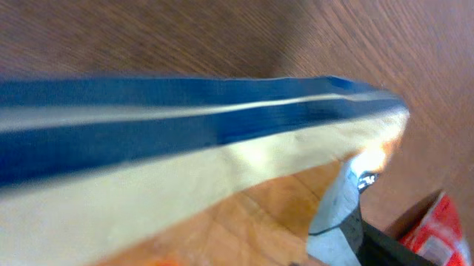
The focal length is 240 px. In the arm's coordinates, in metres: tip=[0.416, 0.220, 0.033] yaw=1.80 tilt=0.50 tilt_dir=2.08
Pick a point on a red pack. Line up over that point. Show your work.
Red pack: pixel (435, 240)
Going straight down, the gripper lands at: (202, 180)
Error right in the image ~ 0.243 m
Error up in the image ~ -0.118 m
Image right, in the arm's axes = (cos(yaw), sin(yaw)) = (cos(1.80), sin(1.80)) = (-0.227, 0.974)
Image up, in the arm's axes = (-sin(yaw), cos(yaw)) = (-0.974, -0.227)
Move = error right * image right + error up * image up = 0.243 * (-0.227, 0.974) + (-0.118) * (-0.974, -0.227) = (0.060, 0.263) m
Target = tip + move = (0.416, 0.220) + (0.060, 0.263) = (0.476, 0.483) m
Distance to move = sqrt(0.060**2 + 0.263**2) = 0.270 m
Lined up before moving (within 0.02 m)? 0.270 >= 0.02, so no
